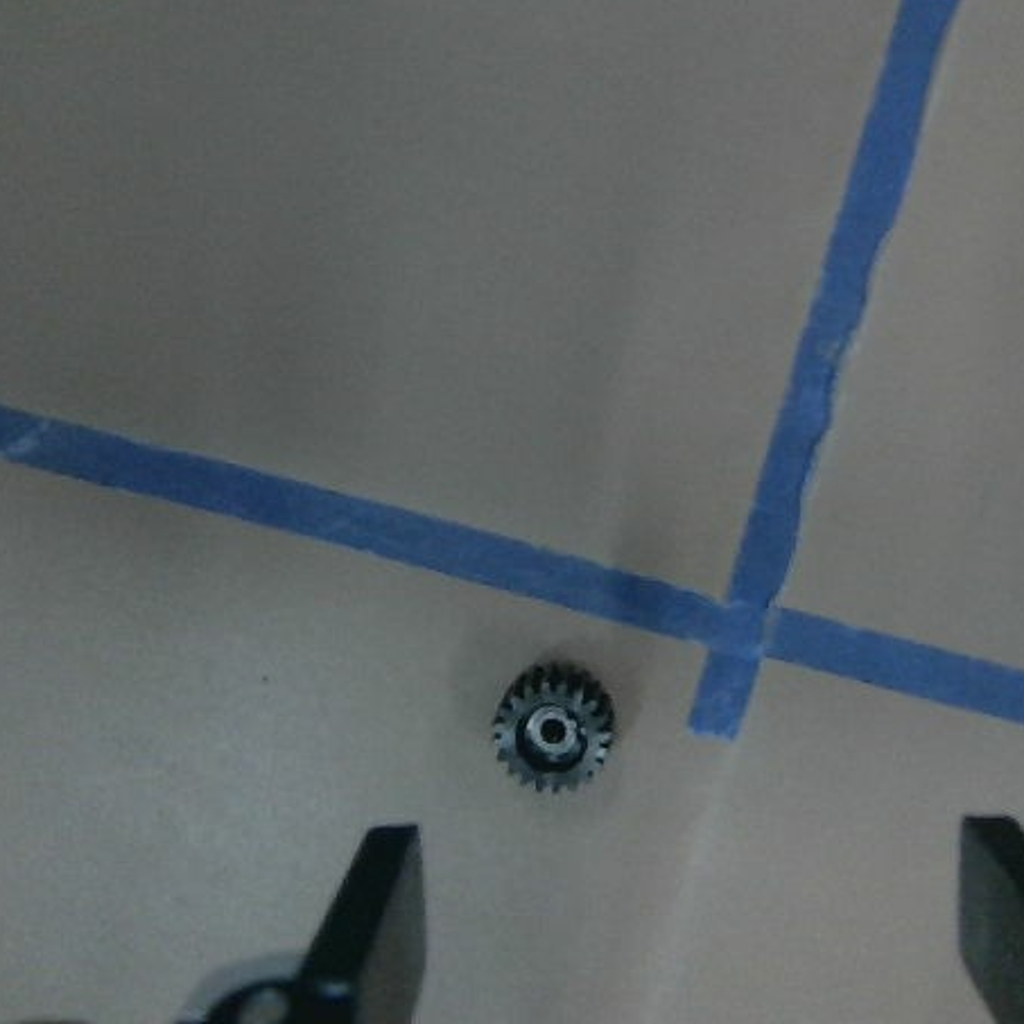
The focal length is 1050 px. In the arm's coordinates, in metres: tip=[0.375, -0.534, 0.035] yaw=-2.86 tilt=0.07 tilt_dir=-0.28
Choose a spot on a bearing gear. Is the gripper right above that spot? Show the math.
Bearing gear: at (554, 713)
Where the gripper would land: (683, 769)
Gap right in the picture ≈ -0.023 m
Gap up in the picture ≈ 0.013 m
Picture right, in the arm's axes = (cos(yaw), sin(yaw)) = (cos(-2.86), sin(-2.86)) = (-0.961, -0.278)
Picture up, in the arm's axes = (-sin(yaw), cos(yaw)) = (0.278, -0.961)
Move = gap right × picture right + gap up × picture up = -0.023 × (-0.961, -0.278) + 0.013 × (0.278, -0.961) = (0.026, -0.006) m
Target = tip + move = (0.375, -0.534) + (0.026, -0.006) = (0.401, -0.540) m
Distance to move = √(0.026² + (-0.006)²) = 0.027 m
Lined up (within 0.02 m)? 0.027 ≥ 0.02, so no
